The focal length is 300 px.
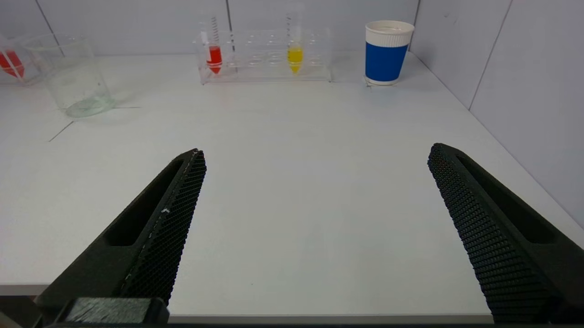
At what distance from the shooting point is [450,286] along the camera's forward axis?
217 mm

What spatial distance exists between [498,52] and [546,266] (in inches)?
15.49

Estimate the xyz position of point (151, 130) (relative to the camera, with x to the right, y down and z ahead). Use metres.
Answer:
(-0.196, -0.052, 0.405)

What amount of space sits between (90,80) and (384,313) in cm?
47.6

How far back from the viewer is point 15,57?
538mm

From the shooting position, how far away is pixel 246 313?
0.203 metres

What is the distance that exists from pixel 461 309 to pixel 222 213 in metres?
0.205

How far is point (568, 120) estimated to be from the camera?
27.2cm

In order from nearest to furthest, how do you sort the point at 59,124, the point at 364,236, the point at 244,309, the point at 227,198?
1. the point at 244,309
2. the point at 364,236
3. the point at 227,198
4. the point at 59,124

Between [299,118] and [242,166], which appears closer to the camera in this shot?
[242,166]

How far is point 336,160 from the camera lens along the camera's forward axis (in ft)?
1.124

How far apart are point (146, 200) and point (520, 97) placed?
1.291 ft

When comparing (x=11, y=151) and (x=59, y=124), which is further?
(x=59, y=124)

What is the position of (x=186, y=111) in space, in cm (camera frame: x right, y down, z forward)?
(-16.3, -8.5, 44.9)

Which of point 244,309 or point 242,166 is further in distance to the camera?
point 242,166

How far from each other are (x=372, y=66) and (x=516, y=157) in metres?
0.257

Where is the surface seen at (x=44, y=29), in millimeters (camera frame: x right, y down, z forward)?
(-549, -305, 648)

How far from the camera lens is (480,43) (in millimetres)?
405

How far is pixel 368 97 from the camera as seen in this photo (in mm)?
476

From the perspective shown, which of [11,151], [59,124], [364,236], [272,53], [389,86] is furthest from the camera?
[272,53]

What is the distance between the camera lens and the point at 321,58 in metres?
0.564

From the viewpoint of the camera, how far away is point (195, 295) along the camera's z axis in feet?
0.703

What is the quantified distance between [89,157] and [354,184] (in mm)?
313
